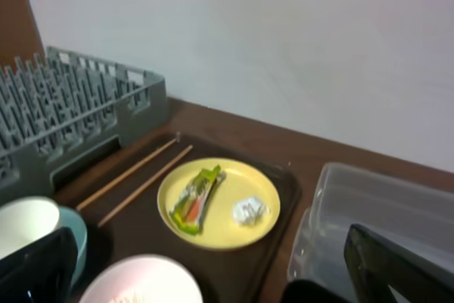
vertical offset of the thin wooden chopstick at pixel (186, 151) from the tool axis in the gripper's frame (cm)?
down: 15
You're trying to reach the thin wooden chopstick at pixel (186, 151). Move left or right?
left
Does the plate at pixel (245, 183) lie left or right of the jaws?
right
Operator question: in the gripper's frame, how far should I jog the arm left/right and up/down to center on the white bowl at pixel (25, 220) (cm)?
left: 19, down: 12
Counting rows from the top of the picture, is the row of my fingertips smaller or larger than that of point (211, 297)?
smaller
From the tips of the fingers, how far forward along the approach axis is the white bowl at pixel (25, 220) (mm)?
157
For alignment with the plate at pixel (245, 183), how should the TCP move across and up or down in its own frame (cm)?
right: 7, down: 17
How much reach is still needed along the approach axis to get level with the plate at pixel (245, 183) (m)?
0.33
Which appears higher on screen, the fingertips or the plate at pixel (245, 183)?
the plate at pixel (245, 183)
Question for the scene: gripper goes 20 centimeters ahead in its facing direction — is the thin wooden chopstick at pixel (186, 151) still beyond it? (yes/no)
yes
